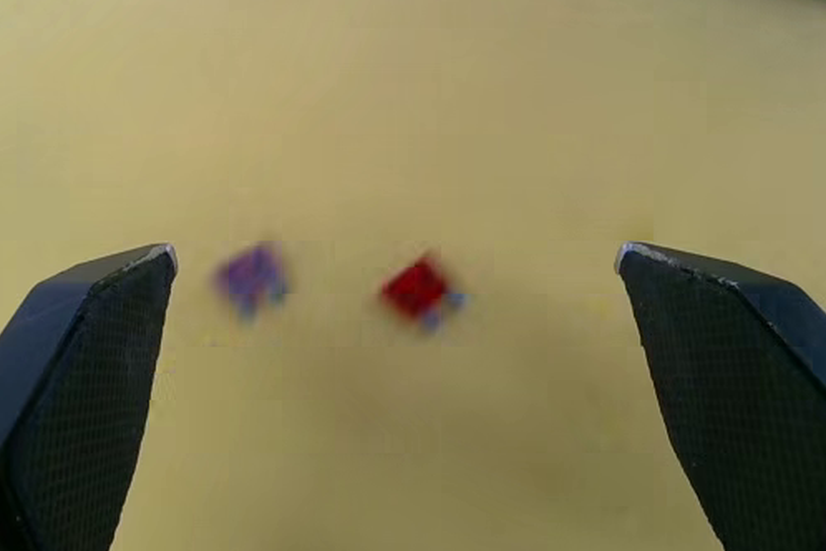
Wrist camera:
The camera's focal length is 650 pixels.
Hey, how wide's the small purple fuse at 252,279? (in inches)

Looks like 0.7 in.

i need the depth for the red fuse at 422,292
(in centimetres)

The depth is 17.9 cm.

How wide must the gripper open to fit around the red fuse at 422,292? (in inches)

Just about 0.6 in.

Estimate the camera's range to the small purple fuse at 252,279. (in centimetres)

Estimated at 19.2 cm.

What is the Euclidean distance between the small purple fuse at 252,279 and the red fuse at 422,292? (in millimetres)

I get 50 mm.

